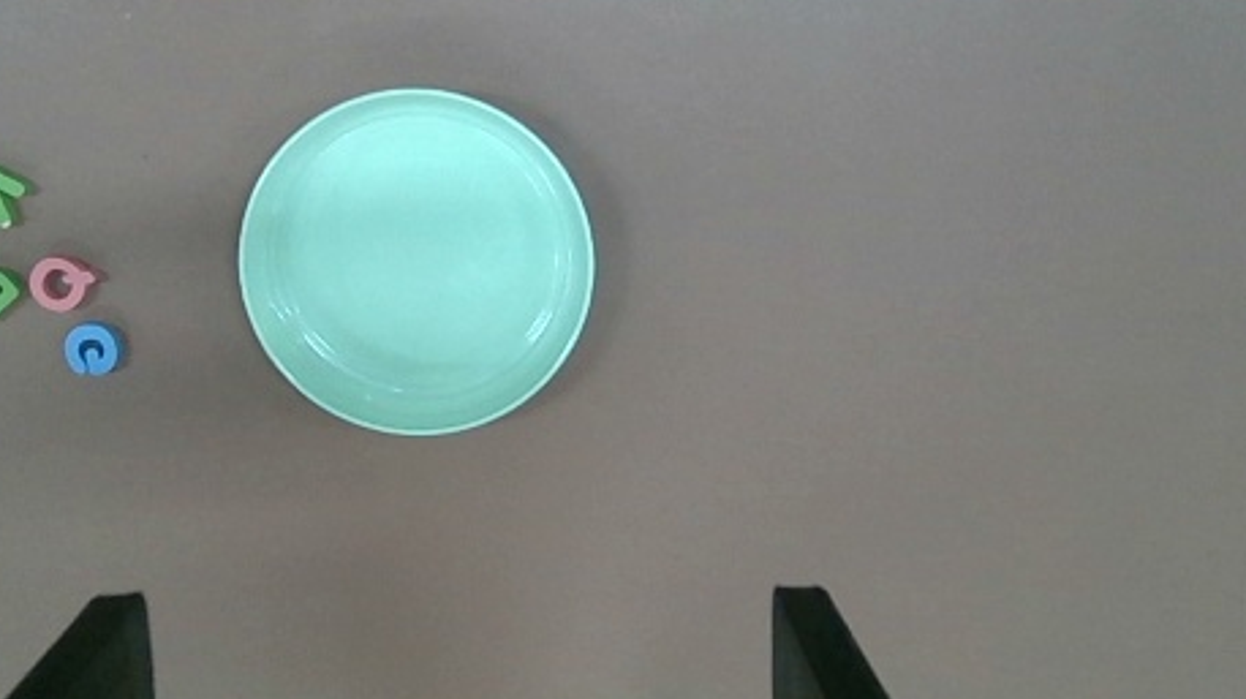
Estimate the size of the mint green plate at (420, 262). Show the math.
Actual size ~ 19.8 cm
Edges: (240, 262), (594, 262)
Size in the image = 594 - 240 = 354 px
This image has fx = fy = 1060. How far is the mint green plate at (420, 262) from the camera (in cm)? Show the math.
Depth = focal length * actual size / size in the image = 1060 * 19.8 / 354 = 59.3 cm
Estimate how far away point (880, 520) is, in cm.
64.1
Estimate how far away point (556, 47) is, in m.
0.595
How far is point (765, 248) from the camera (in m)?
0.613
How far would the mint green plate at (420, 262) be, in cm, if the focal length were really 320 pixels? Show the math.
Depth = focal length * actual size / size in the image = 320 * 19.8 / 354 = 17.9 cm
